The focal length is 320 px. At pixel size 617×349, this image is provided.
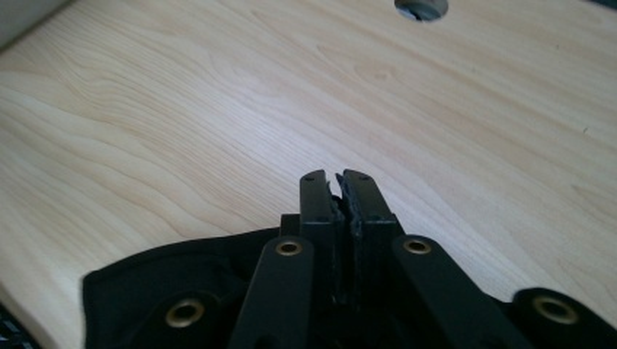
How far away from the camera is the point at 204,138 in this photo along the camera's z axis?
23.8 cm

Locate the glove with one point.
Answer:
[159,284]

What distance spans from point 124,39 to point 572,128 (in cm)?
37.8

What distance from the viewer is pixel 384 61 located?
0.266 metres

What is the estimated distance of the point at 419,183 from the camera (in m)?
0.220

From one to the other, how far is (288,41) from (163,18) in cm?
12.3

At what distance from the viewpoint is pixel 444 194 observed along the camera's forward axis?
21.7cm

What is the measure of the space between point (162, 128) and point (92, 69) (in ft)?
0.312

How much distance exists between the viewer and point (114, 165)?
0.757ft

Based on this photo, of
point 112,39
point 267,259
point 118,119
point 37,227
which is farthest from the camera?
point 112,39

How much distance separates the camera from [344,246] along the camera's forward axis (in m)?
0.086

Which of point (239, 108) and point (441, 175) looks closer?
point (441, 175)

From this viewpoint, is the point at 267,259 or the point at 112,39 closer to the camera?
the point at 267,259

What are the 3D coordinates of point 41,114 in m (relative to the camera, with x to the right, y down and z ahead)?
(-0.213, -0.048, 0.251)

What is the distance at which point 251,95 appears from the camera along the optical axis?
0.254m

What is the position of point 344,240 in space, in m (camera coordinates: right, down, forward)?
(0.010, 0.018, 0.086)

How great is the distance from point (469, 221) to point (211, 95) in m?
0.213

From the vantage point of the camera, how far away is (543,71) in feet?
0.849
